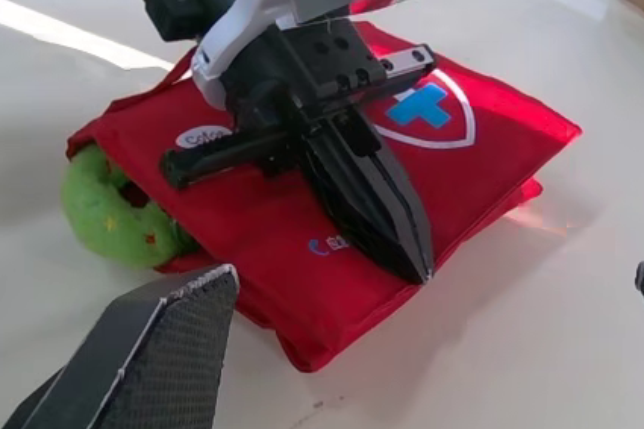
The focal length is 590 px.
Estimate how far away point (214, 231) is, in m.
0.214
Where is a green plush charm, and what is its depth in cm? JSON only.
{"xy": [132, 235], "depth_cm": 23.6}
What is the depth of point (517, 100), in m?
0.282
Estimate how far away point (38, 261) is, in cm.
24.8
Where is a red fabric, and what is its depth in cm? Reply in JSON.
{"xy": [314, 290], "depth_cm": 20.7}
